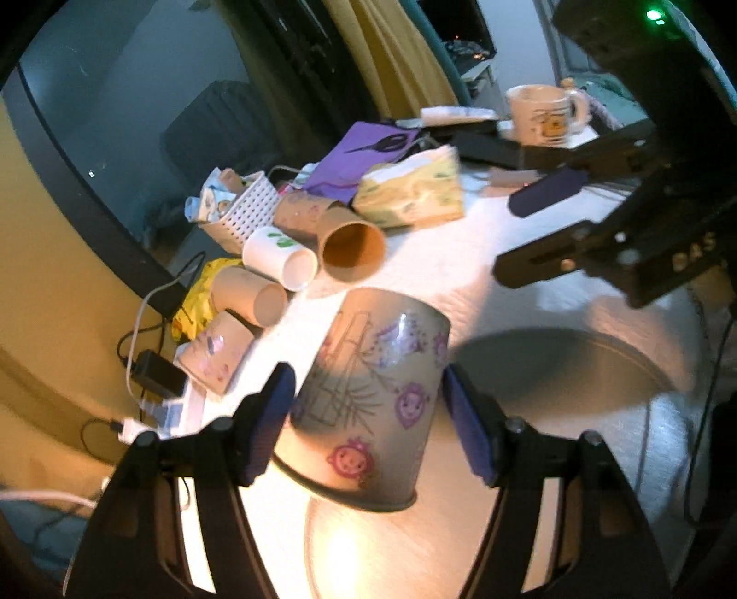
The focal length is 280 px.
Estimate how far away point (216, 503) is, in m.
0.043
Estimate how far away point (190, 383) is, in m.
0.296
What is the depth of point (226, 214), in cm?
31.5
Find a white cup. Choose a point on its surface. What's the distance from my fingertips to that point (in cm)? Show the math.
Where the fingertips would meet: pixel (366, 371), depth ~ 13.1 cm
White cup: pixel (272, 254), depth ~ 31.5 cm
Ahead = object depth - fingertip depth = 31.5 - 13.1 = 18.4 cm
Right of the fingertips ~ -11.0 cm
Down from the fingertips ~ -8.6 cm
Distance = sqrt(ahead**2 + right**2 + down**2) = sqrt(18.4**2 + (-11.0)**2 + (-8.6)**2) = 23.1 cm
